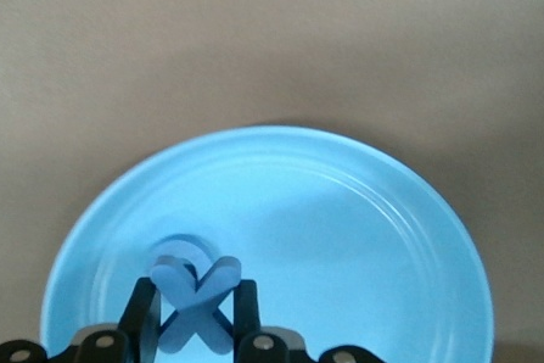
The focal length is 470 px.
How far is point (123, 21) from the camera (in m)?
0.207
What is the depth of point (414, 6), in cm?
20.5
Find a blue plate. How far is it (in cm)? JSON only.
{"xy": [358, 257], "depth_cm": 22.0}
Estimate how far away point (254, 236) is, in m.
0.219
